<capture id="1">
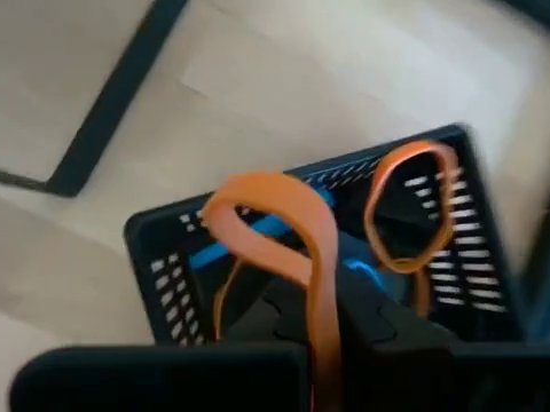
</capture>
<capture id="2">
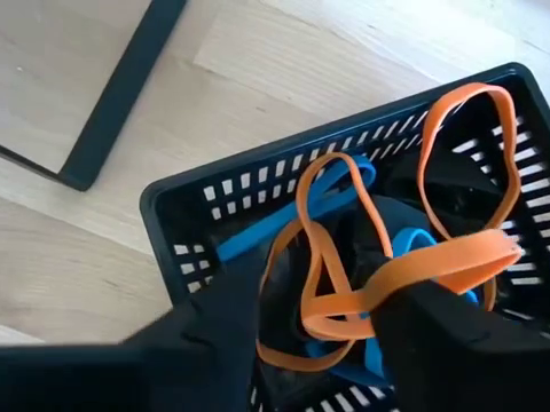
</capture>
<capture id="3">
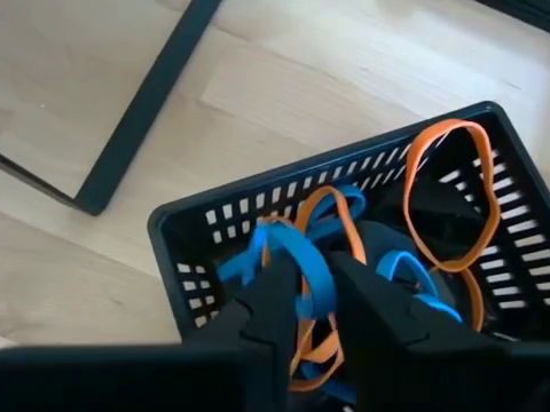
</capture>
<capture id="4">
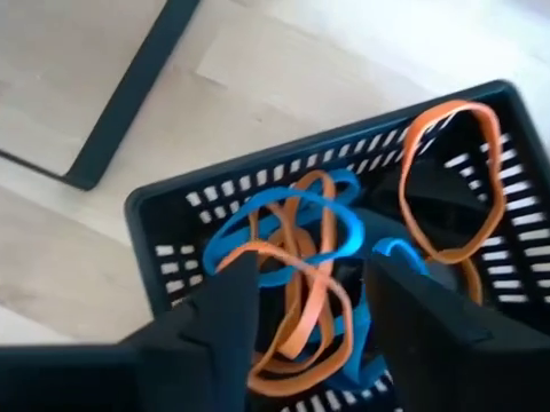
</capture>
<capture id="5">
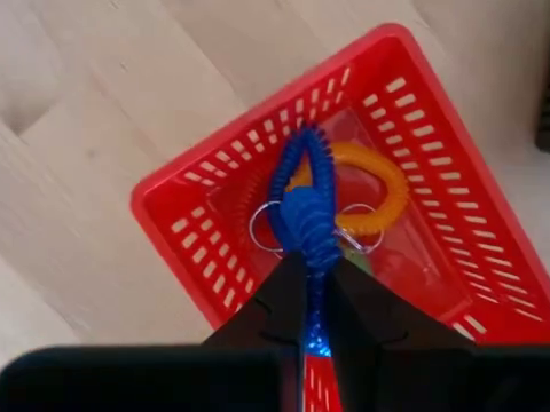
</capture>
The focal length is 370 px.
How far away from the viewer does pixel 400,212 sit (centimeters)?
Around 17.5 cm
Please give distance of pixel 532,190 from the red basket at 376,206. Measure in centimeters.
Around 8.3 cm
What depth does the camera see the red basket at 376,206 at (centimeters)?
Around 18.4 cm
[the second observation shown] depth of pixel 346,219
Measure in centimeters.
Around 15.4 cm
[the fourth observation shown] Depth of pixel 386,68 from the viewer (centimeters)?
Around 20.2 cm
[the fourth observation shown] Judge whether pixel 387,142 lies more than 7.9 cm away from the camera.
Yes
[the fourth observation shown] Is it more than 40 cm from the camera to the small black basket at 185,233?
No
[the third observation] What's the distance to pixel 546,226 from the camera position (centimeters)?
Around 15.4 cm
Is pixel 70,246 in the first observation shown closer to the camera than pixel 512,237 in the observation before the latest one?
No
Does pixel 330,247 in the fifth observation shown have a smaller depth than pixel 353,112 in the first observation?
Yes
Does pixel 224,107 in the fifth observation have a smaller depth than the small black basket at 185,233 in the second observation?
No
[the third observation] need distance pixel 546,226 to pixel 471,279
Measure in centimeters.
Around 4.5 cm
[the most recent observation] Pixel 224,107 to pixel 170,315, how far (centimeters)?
Around 10.7 cm
